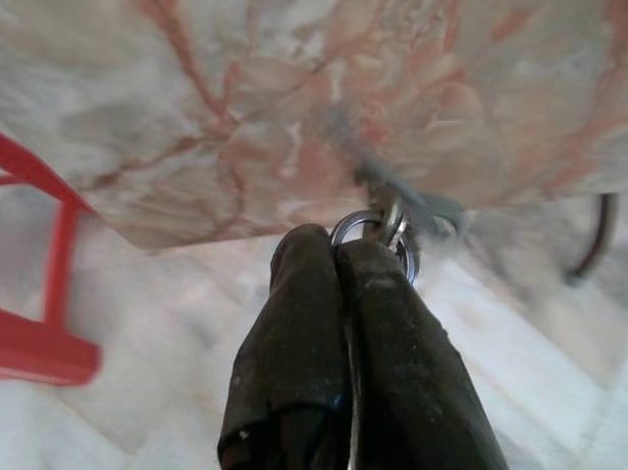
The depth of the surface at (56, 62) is 24.3 cm.
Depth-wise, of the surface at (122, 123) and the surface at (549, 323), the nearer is the surface at (122, 123).
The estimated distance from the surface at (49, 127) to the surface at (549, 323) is 77.5 cm.
